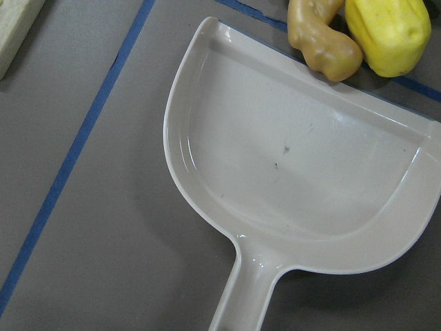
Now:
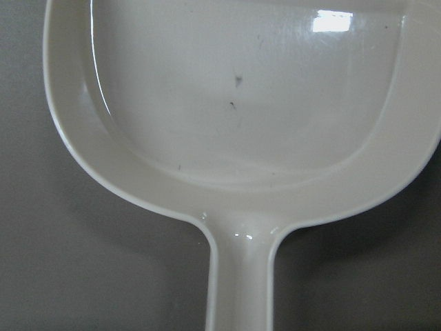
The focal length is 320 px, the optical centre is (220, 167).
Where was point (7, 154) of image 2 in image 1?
[104, 141]
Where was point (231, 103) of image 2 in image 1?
[276, 164]
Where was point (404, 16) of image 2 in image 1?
[419, 147]
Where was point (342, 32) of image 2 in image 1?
[370, 142]
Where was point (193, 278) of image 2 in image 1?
[203, 281]
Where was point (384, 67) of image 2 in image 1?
[394, 178]
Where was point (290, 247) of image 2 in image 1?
[281, 284]
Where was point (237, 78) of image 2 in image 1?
[286, 148]
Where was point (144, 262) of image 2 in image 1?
[171, 255]
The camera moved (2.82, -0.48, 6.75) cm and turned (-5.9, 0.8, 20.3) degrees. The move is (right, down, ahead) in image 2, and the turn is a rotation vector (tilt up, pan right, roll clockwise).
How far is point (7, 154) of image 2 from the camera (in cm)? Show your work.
Match in image 1: (104, 141)
Lens distortion: small
With the camera's turn undone = (104, 141) rotated by (5.9, -0.8, -20.3) degrees = (91, 151)
Parallax in x = 91 - 7 = 84 px
Pixels from centre = 91 - 220 = -129 px
Depth = (focal length · move right - pixels from centre · move ahead) / parallax = (320 · 2.82 - (-129) · 6.75) / 84 = (902.4 - (-870.75)) / 84 = 1773.15 / 84 = 21.1 cm
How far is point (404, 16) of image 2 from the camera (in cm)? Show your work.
Match in image 1: (419, 147)
Lens distortion: small
With the camera's turn undone = (419, 147) rotated by (5.9, -0.8, -20.3) degrees = (392, 46)
Parallax in y = 46 - 16 = 30 px
Pixels from centre = 46 - 167 = -121 px
Depth = (focal length · move down - pixels from centre · move ahead) / parallax = (320 · (-0.48) - (-121) · 6.75) / 30 = (-153.6 - (-816.75)) / 30 = 663.15 / 30 = 22.1 cm
